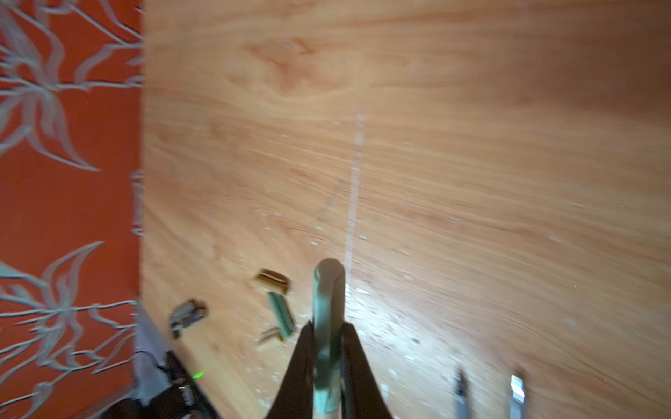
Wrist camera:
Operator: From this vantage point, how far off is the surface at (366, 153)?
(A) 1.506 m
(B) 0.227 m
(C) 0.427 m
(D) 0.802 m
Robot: B
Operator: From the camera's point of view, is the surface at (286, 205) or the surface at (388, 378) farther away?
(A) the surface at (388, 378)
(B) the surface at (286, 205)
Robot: B
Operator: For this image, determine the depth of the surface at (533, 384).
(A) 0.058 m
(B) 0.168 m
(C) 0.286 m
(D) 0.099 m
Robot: B
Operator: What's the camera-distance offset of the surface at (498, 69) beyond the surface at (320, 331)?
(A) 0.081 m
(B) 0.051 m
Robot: A
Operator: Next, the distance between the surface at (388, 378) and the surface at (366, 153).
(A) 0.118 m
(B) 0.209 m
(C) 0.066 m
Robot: B
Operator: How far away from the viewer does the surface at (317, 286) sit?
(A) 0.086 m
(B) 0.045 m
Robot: A
